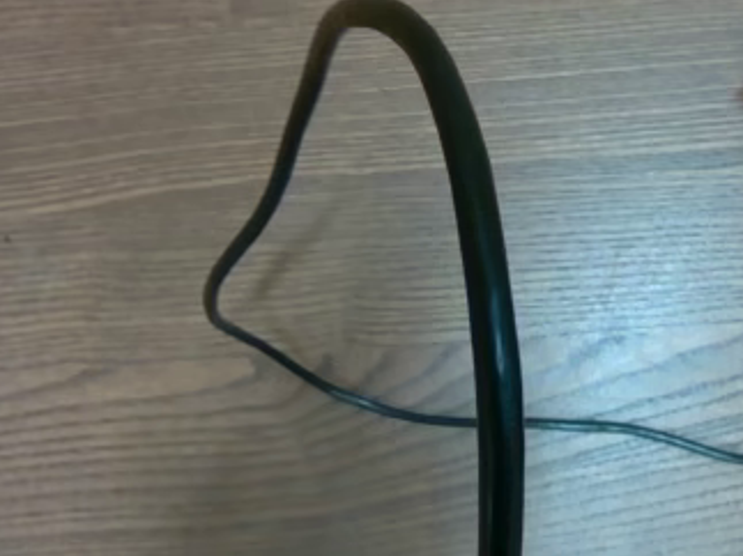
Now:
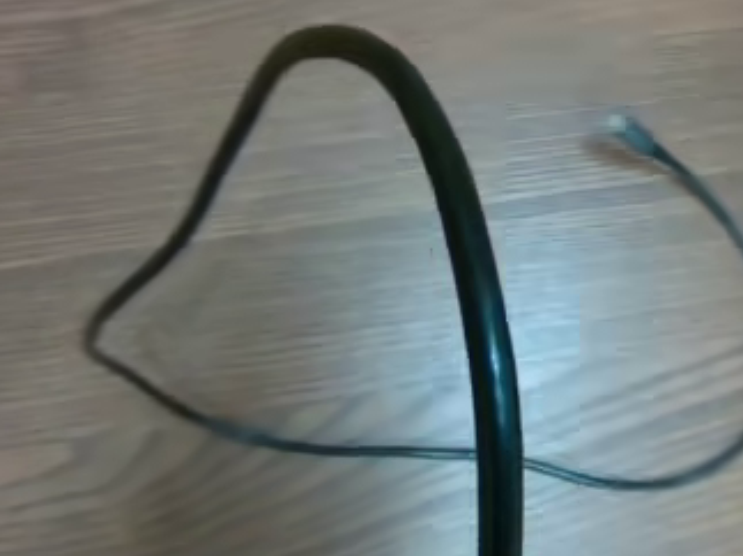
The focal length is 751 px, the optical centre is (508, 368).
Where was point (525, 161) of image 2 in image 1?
[714, 110]
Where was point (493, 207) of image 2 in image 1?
[673, 157]
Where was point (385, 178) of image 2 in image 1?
[570, 118]
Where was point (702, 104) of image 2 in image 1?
out of view
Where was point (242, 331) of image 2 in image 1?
[417, 265]
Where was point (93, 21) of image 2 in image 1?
out of view
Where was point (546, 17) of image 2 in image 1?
out of view
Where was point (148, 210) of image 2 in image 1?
[337, 138]
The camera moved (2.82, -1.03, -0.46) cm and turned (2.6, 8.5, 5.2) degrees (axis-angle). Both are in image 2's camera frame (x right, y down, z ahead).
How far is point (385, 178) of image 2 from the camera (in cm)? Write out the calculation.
Same point in image 1: (570, 118)
Lens distortion: small
Without the rotation = (570, 118) rotated by (-2.6, -8.5, -5.2) degrees = (437, 156)
Parallax in x = 437 − 385 = 52 px
Pixels from centre = 437 − 508 = -71 px
Depth = (focal length × move right − pixels from centre × move ahead) / parallax = (751 × 2.82 − (-71) × (-0.46)) / 52 = (2117.82 − 32.66) / 52 = 2085.16 / 52 = 40.1 cm
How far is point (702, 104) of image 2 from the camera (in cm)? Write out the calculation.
Same point in image 1: out of view, so can't triangulate
Depth ≈ 42.4 cm
